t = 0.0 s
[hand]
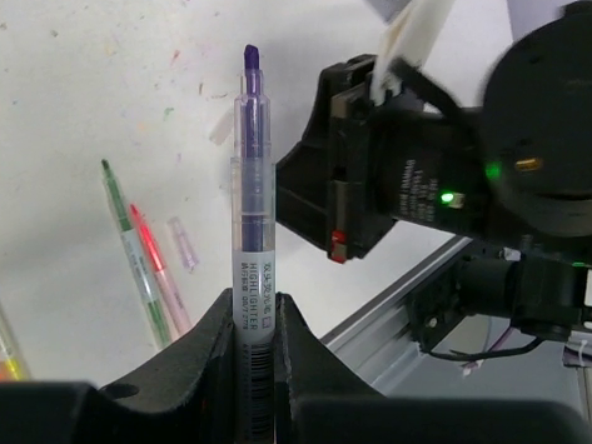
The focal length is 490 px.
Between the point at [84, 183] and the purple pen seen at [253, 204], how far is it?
21.5 cm
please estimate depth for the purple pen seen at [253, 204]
11.1 cm
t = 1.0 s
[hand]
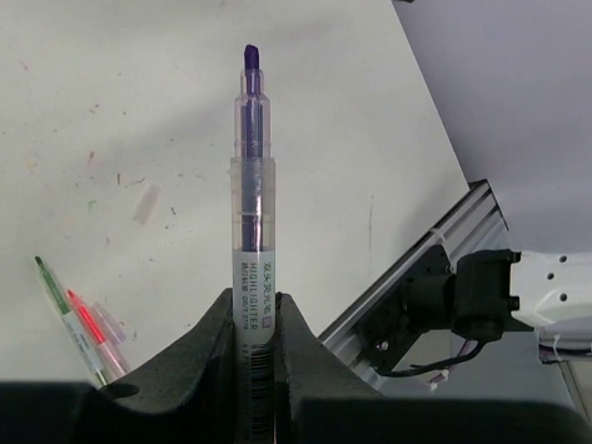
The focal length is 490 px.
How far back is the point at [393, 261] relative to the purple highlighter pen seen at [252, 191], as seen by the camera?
49.0 cm
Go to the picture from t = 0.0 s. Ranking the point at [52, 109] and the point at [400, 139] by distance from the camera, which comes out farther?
the point at [52, 109]
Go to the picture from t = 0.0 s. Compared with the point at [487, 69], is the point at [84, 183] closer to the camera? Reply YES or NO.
YES
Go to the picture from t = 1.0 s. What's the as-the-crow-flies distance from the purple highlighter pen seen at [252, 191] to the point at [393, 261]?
51.0 cm
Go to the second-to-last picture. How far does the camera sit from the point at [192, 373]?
8.4 cm
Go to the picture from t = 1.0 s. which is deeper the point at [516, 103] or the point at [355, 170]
the point at [516, 103]
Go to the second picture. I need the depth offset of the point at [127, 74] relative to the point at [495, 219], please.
-36.3 cm
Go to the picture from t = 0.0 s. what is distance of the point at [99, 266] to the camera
29.6 cm
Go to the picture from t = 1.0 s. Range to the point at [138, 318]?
38.0 cm
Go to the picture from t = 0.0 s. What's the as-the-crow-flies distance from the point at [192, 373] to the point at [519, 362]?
69.9 cm
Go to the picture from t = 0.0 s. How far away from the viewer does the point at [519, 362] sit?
67.7 cm
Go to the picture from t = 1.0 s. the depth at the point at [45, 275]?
33.8 cm
